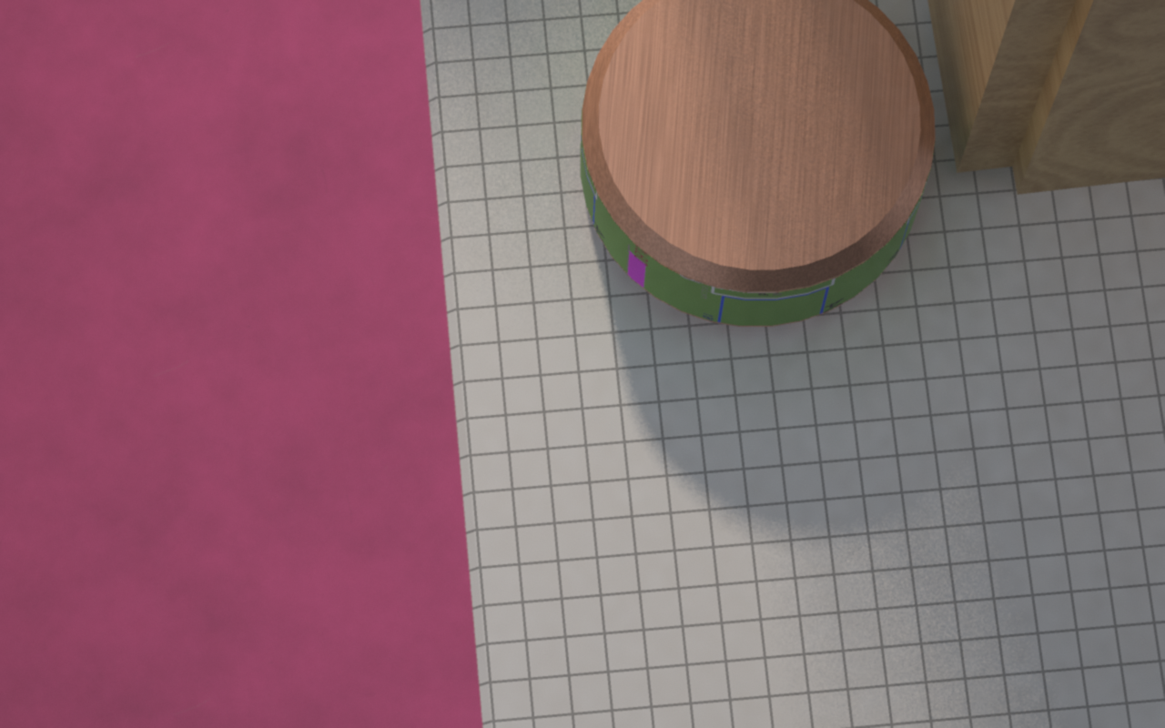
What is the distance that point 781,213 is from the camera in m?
0.787

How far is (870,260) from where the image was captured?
792mm

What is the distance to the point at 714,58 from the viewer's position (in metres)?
0.798

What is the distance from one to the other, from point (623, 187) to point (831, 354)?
69mm

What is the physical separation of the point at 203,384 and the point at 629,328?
94.4cm

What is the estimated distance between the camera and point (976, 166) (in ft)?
2.698

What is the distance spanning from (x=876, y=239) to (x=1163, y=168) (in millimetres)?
84

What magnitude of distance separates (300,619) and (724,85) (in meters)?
0.940

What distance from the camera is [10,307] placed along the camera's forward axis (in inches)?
68.76

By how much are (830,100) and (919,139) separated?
23 millimetres

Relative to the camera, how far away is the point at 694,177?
0.789 m

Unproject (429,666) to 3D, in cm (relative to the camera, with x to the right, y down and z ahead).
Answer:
(-7.8, 15.4, 169.1)

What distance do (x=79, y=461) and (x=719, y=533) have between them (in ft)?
3.176

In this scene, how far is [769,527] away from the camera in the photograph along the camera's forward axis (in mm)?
800

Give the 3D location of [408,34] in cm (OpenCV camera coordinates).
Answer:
(-9.4, -17.8, 179.6)

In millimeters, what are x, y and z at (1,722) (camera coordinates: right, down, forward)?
(-294, 181, 1680)

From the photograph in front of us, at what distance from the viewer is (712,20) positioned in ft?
2.629

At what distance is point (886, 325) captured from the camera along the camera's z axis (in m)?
0.816
